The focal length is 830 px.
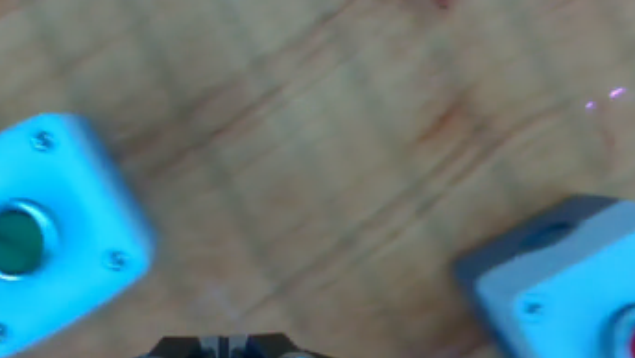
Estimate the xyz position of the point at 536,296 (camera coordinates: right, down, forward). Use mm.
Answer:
(81, 44, 327)

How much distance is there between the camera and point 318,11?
0.39 meters

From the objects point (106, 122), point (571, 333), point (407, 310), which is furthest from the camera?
point (407, 310)

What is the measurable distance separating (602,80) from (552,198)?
0.06m

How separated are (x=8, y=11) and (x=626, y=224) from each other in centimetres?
28.1

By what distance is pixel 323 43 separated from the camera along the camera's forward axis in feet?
1.29

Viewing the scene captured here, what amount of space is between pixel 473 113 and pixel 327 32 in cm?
7.9

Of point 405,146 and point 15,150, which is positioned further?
point 405,146

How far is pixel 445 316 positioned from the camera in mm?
410

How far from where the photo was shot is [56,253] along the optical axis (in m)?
0.31

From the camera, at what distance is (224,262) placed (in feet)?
1.29

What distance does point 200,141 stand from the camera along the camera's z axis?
1.276 feet

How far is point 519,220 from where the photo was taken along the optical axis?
1.350 feet

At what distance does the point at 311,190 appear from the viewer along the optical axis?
398 mm

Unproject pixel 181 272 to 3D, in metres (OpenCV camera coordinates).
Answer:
(-0.064, 0.044, 0.393)

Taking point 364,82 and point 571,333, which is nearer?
point 571,333

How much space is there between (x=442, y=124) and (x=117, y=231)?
16.9cm

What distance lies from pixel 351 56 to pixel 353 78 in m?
0.01

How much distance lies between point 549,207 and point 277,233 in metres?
0.13

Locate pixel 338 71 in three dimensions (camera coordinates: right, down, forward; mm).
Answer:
(10, -51, 395)

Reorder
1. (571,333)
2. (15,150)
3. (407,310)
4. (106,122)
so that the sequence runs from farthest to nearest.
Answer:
1. (407,310)
2. (106,122)
3. (571,333)
4. (15,150)

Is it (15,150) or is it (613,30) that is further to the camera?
(613,30)

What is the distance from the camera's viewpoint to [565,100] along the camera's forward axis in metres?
0.41
